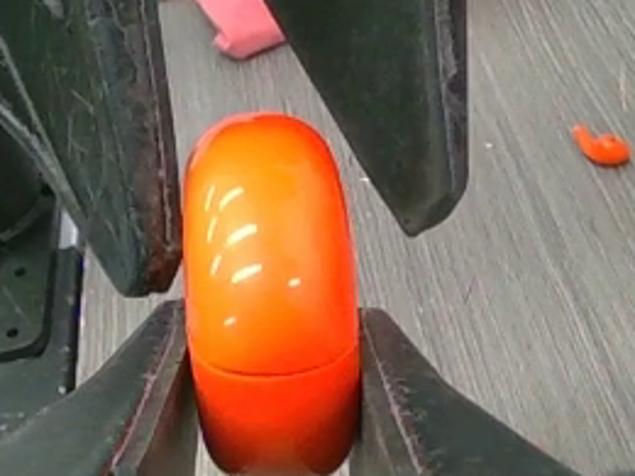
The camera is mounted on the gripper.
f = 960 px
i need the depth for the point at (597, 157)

18.3in

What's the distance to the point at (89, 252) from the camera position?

19.7in

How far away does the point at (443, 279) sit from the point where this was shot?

17.3in

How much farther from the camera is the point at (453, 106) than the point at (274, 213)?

1.2in

